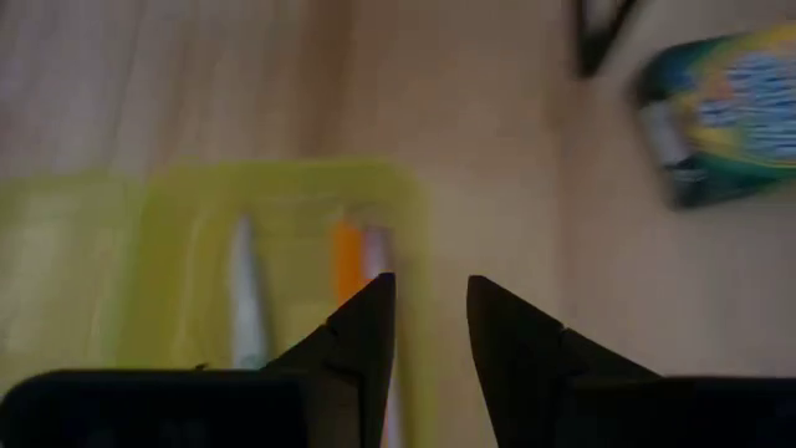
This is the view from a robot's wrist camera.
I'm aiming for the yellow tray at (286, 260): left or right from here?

Left for the yellow tray at (286, 260).

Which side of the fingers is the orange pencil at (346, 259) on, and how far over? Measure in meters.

Estimate: 0.04 m to the left.

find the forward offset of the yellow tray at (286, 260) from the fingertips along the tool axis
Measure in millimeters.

80 mm or so.

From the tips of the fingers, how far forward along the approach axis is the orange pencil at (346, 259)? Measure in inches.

3 in more.

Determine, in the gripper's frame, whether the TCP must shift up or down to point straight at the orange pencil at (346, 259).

Go down.

